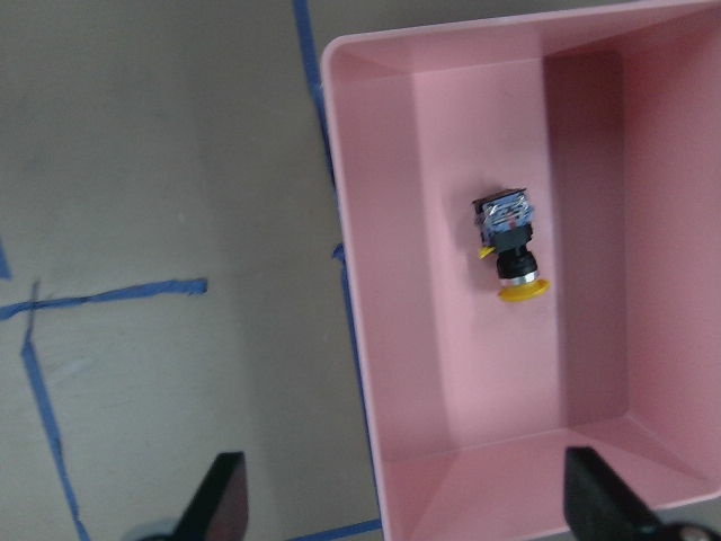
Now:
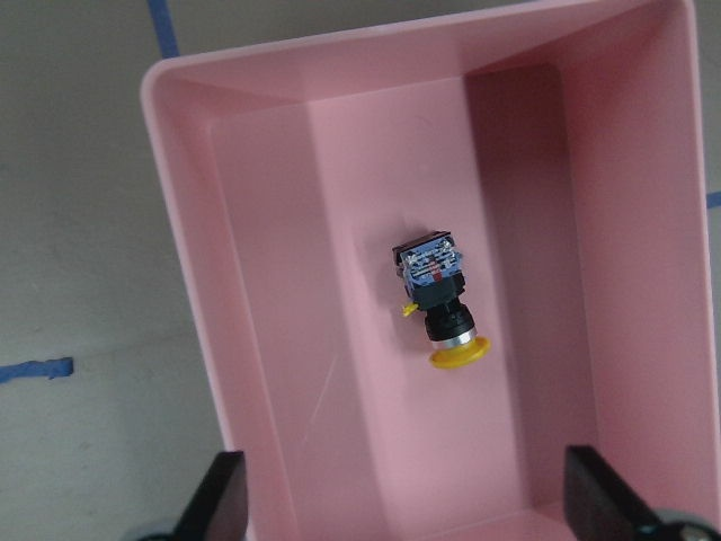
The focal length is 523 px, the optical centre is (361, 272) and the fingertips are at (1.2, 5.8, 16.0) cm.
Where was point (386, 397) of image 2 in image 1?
[457, 325]
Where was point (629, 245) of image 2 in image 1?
[670, 208]
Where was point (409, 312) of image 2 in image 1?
[485, 255]
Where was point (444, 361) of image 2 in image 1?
[510, 296]
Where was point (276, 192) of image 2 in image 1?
[382, 148]
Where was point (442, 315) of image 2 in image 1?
[513, 258]
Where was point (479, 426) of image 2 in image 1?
[530, 354]
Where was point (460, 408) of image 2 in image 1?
[516, 338]
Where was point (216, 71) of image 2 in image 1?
[371, 46]
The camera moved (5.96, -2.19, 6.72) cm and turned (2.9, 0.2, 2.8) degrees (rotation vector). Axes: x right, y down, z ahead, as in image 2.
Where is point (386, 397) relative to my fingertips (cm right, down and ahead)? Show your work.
In image 1: (457, 325)
Lens distortion: small
Without the rotation = (457, 325) rotated by (-2.9, -0.2, -2.8) degrees = (459, 347)
Shift in x = 459 - 386 = 73 px
Pixels from centre = 459 - 361 = 98 px
Depth = (focal length * move right - pixels from centre * move ahead) / shift = (523 * 5.96 - 98 * 6.72) / 73 = (3117.08 - 658.56) / 73 = 2458.52 / 73 = 33.7 cm
Right of the camera = (x - centre x) * depth / focal length = (386 - 361) * 33.7 / 523 = 1.6 cm
Down from the camera = (y - centre y) * depth / focal length = (397 - 272) * 33.7 / 523 = 8.1 cm
Offset = (right, down, depth) - fingertips = (1.6, 8.1, 33.7) - (1.2, 5.8, 16.0) = (0.4, 2.3, 17.7) cm
Between the fingers? no
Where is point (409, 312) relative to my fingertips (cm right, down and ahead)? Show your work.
In image 1: (485, 255)
Lens distortion: small
Without the rotation = (485, 255) rotated by (-2.9, -0.2, -2.8) degrees = (483, 275)
Shift in x = 483 - 409 = 74 px
Pixels from centre = 483 - 361 = 122 px
Depth = (focal length * move right - pixels from centre * move ahead) / shift = (523 * 5.96 - 122 * 6.72) / 74 = (3117.08 - 819.84) / 74 = 2297.24 / 74 = 31.0 cm
Right of the camera = (x - centre x) * depth / focal length = (409 - 361) * 31.0 / 523 = 2.8 cm
Down from the camera = (y - centre y) * depth / focal length = (312 - 272) * 31.0 / 523 = 2.4 cm
Offset = (right, down, depth) - fingertips = (2.8, 2.4, 31.0) - (1.2, 5.8, 16.0) = (1.6, -3.4, 15.0) cm
Between the fingers? no
